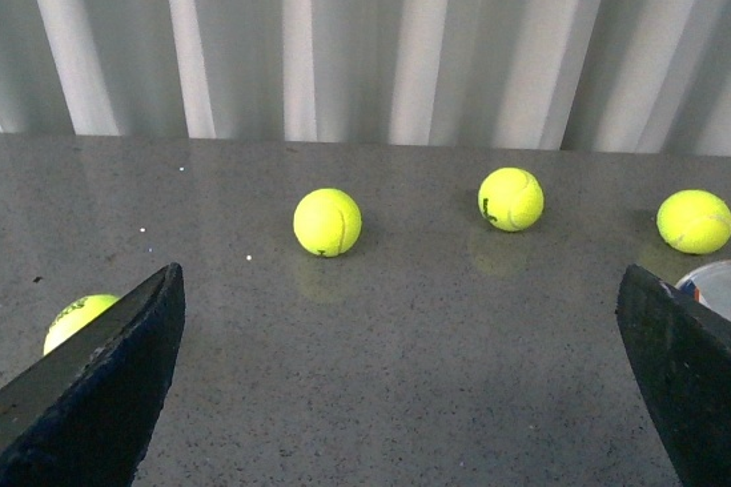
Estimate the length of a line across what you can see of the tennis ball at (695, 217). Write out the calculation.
True size: about 6.5 cm
Endpoints: (695, 190), (695, 253)
Size in the image = 253 - 190 = 63 px
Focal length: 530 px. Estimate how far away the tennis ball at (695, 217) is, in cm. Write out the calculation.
Depth = focal length * true size / size in the image = 530 * 6.5 / 63 = 54.7 cm
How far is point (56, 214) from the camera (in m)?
0.575
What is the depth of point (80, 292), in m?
0.475
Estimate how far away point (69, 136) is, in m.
0.723
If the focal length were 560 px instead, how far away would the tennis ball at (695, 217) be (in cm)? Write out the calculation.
Depth = focal length * true size / size in the image = 560 * 6.5 / 63 = 57.8 cm
